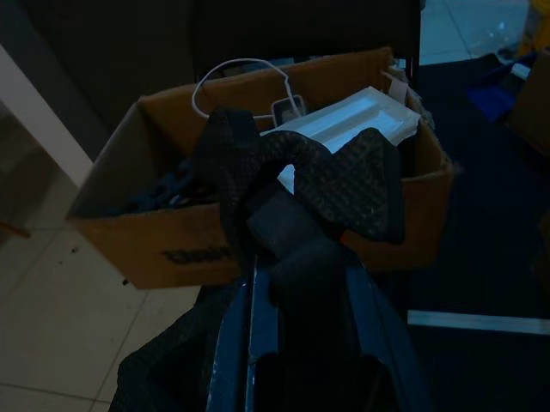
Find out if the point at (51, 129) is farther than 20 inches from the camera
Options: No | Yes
Yes
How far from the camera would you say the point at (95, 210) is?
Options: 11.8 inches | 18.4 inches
18.4 inches
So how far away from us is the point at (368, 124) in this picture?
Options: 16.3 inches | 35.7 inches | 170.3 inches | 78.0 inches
16.3 inches
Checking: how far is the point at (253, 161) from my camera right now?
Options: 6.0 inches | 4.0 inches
4.0 inches
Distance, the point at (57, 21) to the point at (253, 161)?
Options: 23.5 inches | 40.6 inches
40.6 inches
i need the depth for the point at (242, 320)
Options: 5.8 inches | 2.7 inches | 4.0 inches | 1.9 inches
2.7 inches
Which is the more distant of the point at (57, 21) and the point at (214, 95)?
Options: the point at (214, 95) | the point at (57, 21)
the point at (57, 21)
